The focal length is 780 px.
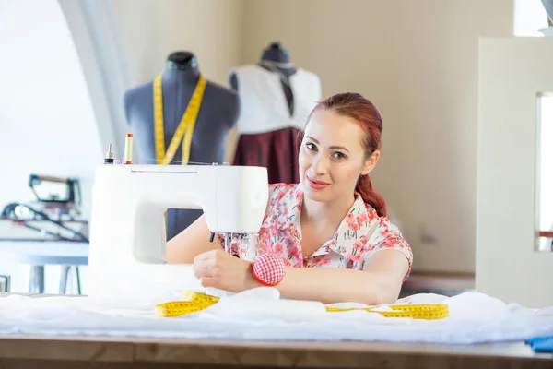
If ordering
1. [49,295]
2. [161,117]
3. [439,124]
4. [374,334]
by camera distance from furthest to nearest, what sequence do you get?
[439,124], [161,117], [49,295], [374,334]

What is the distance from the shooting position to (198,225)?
1.99 metres

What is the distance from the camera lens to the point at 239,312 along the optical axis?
1.23 meters

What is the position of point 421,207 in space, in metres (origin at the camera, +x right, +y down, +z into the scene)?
(1.05, 0.16, 5.68)

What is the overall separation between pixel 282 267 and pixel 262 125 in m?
2.88

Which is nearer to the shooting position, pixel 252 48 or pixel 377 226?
pixel 377 226

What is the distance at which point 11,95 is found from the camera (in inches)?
154

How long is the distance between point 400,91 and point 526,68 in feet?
7.15

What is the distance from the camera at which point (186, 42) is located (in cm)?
470

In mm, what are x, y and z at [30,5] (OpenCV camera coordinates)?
(-1101, -804, 3510)

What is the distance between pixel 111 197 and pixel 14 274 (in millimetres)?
2405

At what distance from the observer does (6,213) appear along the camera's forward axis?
11.9 feet

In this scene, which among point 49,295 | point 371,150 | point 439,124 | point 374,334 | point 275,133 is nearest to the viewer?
point 374,334

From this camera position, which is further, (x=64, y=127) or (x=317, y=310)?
(x=64, y=127)

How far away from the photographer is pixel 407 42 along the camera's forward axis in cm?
571

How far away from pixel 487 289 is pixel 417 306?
235 cm

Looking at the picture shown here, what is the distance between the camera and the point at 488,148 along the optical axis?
11.8ft

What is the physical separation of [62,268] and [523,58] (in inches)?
89.2

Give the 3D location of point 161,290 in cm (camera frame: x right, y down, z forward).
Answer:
(-23, 21, 158)

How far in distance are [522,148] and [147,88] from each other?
5.65ft

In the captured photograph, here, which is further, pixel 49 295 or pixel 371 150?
pixel 371 150

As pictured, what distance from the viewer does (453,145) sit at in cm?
564

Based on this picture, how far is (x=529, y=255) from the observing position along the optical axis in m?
3.53
